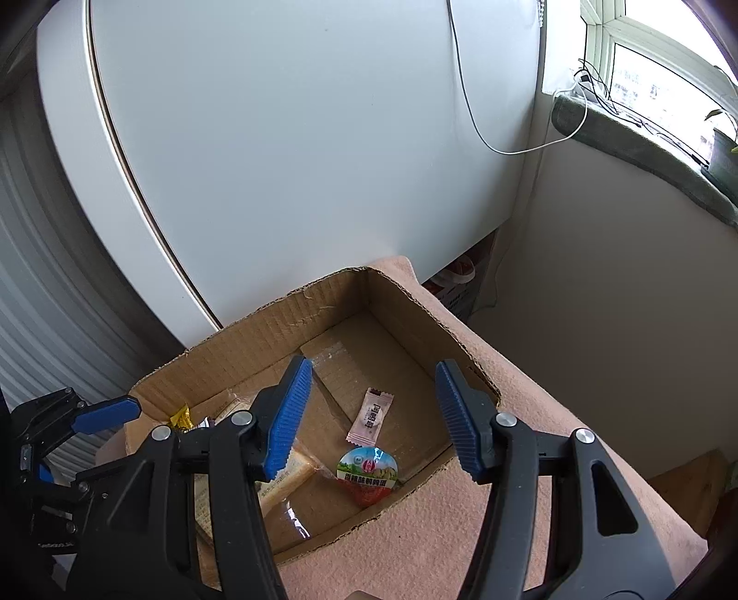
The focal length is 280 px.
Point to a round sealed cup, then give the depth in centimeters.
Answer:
(369, 473), 16.7 centimeters

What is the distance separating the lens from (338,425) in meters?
0.21

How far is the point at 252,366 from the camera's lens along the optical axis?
0.24m

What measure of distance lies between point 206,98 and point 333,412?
25.9 cm

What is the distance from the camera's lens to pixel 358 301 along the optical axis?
10.79 inches

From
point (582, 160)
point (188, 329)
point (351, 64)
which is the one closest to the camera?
point (351, 64)

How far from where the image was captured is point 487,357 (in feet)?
0.80

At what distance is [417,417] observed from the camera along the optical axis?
8.40 inches

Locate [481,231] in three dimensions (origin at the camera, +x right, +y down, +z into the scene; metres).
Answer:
(0.229, -0.123, 0.545)

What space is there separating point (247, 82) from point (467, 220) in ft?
1.37

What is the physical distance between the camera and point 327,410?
22.2 centimetres

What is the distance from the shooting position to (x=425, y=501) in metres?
0.17

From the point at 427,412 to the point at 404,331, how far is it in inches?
2.94

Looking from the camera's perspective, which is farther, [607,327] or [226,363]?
[607,327]

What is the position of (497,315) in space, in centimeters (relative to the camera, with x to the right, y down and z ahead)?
(39.2, 7.4, 81.5)

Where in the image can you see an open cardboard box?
[323, 305]

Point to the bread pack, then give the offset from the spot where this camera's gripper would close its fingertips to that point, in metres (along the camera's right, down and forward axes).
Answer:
[287, 480], offset (-0.056, 0.088, 0.023)

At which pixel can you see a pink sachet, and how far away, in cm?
(371, 416), 20.8 cm

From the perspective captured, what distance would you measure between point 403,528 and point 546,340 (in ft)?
2.30

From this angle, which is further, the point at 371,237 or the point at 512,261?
the point at 512,261

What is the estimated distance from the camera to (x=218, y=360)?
215 millimetres
